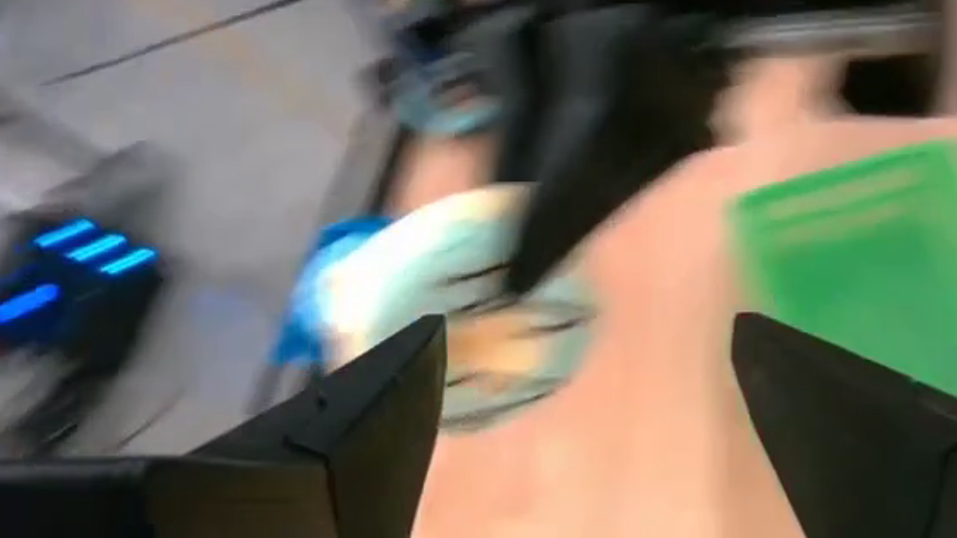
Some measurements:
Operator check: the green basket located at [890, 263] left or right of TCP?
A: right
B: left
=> A
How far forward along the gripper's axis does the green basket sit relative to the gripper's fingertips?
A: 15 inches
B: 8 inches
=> B
